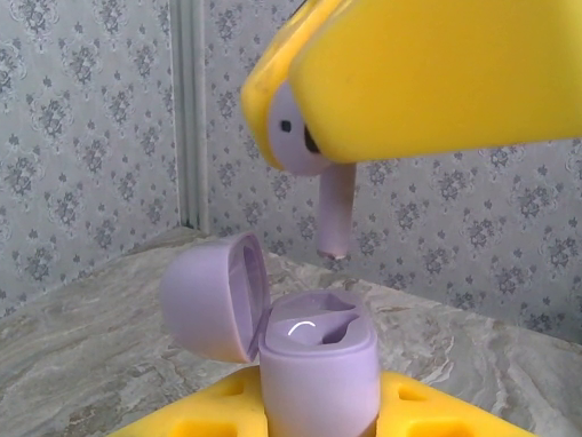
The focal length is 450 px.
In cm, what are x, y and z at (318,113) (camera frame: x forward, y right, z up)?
(5.9, 0.4, 1.4)

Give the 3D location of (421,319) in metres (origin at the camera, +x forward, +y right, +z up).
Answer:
(0.622, 0.185, -0.143)

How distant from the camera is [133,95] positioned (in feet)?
2.407

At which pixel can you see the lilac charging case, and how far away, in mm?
[315, 386], 66 mm

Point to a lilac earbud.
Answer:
[329, 192]

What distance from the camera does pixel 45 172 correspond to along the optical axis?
62.5cm

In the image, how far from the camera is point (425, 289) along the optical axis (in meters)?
0.745

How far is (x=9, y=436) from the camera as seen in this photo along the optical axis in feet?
1.387

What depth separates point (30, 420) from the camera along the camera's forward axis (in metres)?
0.440

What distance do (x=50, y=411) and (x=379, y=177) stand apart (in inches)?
21.01

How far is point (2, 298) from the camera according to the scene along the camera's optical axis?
607 millimetres

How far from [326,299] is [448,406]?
0.029m

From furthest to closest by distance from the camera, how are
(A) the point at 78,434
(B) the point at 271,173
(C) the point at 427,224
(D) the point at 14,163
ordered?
(B) the point at 271,173, (C) the point at 427,224, (D) the point at 14,163, (A) the point at 78,434

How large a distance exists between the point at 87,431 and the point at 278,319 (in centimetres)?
44.4

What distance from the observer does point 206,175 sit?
88.5 cm

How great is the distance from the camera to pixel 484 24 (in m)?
0.049

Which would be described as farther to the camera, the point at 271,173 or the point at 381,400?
the point at 271,173

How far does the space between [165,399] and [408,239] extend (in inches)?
17.51

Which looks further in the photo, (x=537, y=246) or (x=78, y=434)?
(x=537, y=246)
